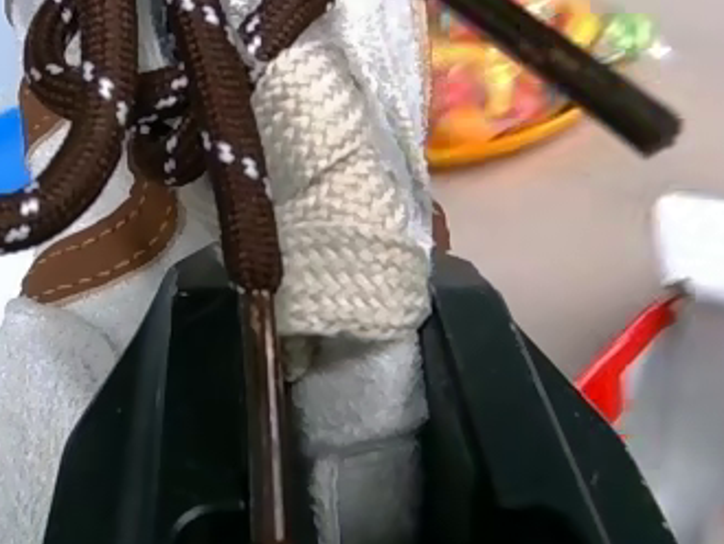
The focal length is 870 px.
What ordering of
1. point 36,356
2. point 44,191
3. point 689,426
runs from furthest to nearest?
point 689,426 → point 36,356 → point 44,191

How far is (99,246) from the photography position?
0.309ft

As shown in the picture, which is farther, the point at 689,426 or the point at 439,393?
the point at 689,426

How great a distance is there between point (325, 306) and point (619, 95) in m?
0.03

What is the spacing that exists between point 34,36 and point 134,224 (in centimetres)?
2.3

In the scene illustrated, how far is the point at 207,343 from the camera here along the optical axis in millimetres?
68

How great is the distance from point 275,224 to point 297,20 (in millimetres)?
19

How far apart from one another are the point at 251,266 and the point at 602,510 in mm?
32

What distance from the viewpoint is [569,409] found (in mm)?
69

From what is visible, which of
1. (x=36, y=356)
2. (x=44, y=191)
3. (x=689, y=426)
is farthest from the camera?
(x=689, y=426)

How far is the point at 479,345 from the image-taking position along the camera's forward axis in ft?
0.23

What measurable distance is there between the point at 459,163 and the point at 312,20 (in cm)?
37.5

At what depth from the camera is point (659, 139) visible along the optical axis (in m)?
0.07

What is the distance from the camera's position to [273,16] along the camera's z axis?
76mm

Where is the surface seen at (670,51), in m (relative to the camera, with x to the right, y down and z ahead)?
(0.179, -0.130, 0.527)

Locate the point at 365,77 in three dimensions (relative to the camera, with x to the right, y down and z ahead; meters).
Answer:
(0.000, -0.017, 0.076)

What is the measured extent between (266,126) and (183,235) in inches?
0.85

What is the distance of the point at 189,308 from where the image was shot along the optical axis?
0.07 m

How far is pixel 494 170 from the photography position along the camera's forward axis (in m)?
0.45

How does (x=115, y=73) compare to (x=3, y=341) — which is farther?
(x=3, y=341)

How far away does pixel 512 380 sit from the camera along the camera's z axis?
6.9cm

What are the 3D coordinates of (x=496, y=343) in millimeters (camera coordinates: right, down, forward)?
(11, 6, 72)

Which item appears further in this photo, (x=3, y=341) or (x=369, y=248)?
(x=3, y=341)
